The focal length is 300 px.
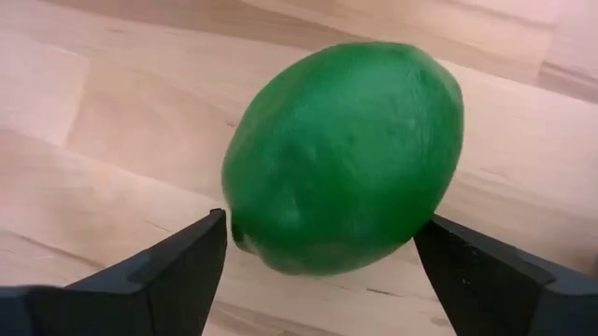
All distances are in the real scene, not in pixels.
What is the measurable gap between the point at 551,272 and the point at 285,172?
0.210 ft

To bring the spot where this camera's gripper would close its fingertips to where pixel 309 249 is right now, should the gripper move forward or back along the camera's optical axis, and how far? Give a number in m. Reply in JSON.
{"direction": "back", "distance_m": 0.023}

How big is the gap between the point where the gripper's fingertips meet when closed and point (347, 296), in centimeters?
5.0

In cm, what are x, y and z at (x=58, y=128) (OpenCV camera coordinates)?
(-11.8, -2.1, 14.9)

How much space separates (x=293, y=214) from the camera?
8.5 cm

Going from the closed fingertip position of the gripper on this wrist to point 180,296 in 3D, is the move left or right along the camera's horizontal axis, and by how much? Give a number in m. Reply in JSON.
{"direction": "left", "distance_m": 0.038}

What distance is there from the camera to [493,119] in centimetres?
13.8

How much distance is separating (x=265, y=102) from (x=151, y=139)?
0.078 meters

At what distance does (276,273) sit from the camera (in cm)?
14.0

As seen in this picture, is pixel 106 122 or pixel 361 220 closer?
pixel 361 220

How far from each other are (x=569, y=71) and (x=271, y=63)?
137 mm

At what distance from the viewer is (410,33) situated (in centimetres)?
14.2

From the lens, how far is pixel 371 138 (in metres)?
0.080

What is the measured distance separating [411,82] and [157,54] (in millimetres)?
123

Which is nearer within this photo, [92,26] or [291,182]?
[291,182]

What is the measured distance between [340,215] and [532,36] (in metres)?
0.135

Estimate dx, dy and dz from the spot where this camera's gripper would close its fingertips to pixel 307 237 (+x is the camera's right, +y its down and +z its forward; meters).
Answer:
(-0.007, 0.000, -0.024)

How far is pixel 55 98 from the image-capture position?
0.489ft

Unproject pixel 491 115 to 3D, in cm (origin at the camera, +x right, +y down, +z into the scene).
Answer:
(9.0, -2.5, 13.8)

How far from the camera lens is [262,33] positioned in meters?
0.145

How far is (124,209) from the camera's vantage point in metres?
0.145

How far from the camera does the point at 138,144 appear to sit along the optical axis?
0.146 m

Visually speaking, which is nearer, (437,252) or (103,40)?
(437,252)

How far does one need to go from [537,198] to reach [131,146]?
19.1 cm

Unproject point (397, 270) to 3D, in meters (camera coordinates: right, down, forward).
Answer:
(0.046, 0.046, 0.138)
